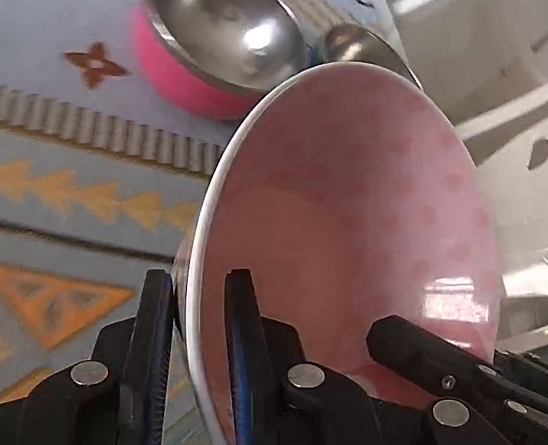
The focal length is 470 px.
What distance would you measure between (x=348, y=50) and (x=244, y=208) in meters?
0.24

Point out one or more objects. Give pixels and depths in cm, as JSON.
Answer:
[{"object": "pink plate", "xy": [348, 234], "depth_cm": 19.7}]

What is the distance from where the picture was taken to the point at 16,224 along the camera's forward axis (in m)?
0.22

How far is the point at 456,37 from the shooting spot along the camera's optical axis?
1415mm

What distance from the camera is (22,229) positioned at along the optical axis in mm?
222

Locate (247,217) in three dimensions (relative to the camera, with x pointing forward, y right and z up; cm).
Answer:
(16.7, -0.9, 0.2)

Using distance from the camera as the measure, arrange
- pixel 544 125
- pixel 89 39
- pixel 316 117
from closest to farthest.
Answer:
1. pixel 316 117
2. pixel 89 39
3. pixel 544 125

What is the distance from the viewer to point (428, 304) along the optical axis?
0.19 m

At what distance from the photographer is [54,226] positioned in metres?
0.23

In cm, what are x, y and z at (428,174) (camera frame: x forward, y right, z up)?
(17.9, 6.1, 1.8)

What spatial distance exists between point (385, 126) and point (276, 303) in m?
0.08

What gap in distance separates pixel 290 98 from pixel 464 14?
4.824 ft

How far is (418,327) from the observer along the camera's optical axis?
0.574 feet

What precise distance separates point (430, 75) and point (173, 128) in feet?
4.96

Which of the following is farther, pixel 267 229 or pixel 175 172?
pixel 175 172

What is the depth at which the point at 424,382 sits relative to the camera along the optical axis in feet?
0.53

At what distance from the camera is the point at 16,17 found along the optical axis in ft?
0.85

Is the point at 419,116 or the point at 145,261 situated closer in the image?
the point at 419,116
